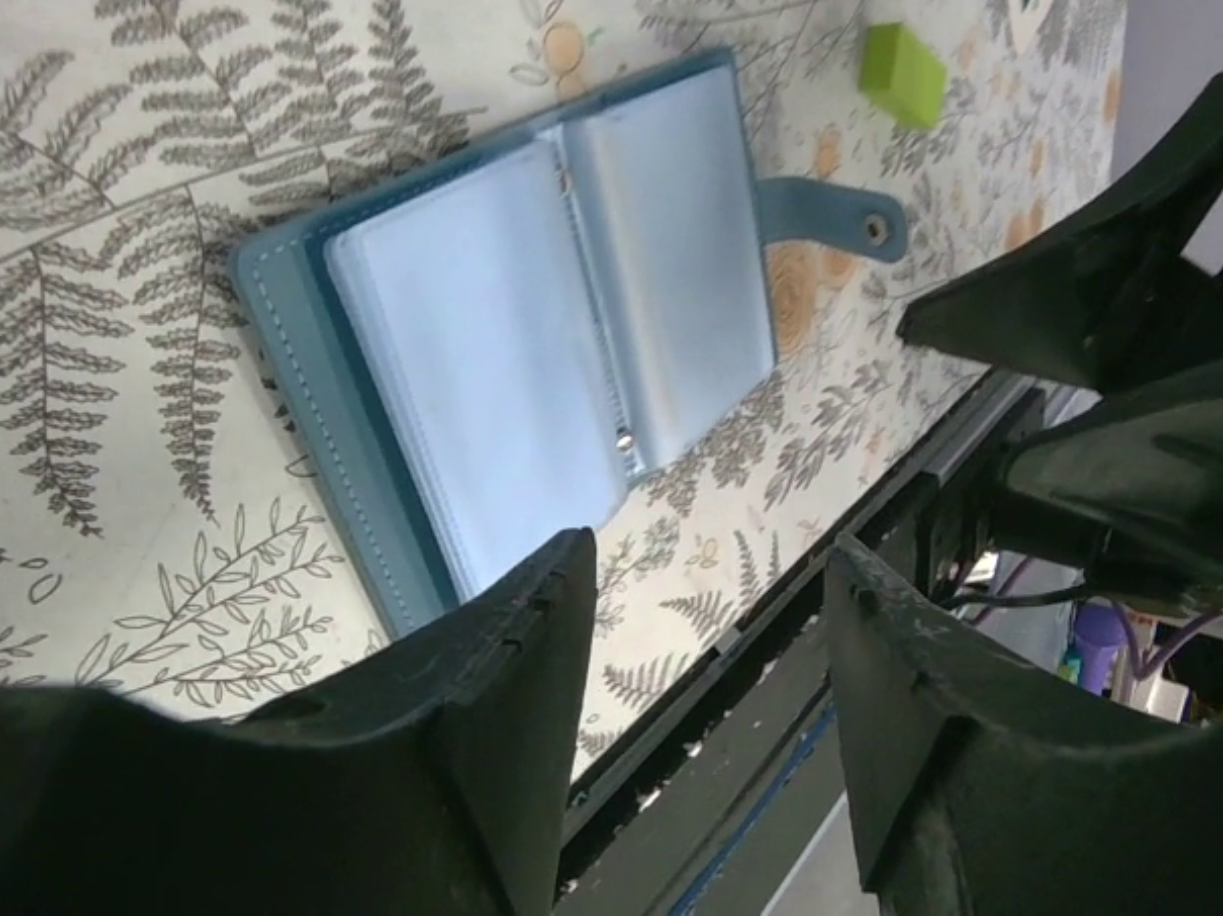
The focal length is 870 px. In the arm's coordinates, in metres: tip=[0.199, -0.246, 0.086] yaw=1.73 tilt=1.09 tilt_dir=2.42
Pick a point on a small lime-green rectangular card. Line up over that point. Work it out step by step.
Small lime-green rectangular card: at (902, 73)
Where the gripper would land: (460, 481)
Error right in the image: about 0.209 m
Error up in the image: about 0.101 m
Image right, in the arm's axes = (cos(yaw), sin(yaw)) = (cos(1.73), sin(1.73)) = (-0.159, 0.987)
Image up, in the arm's axes = (-sin(yaw), cos(yaw)) = (-0.987, -0.159)
Move = error right * image right + error up * image up = 0.209 * (-0.159, 0.987) + 0.101 * (-0.987, -0.159) = (-0.133, 0.190) m
New position = tip + move = (0.199, -0.246) + (-0.133, 0.190) = (0.066, -0.056) m
Length of the move = sqrt((-0.133)^2 + 0.190^2) = 0.232 m
Lined up before the move (within 0.02 m)? 0.232 >= 0.02, so no
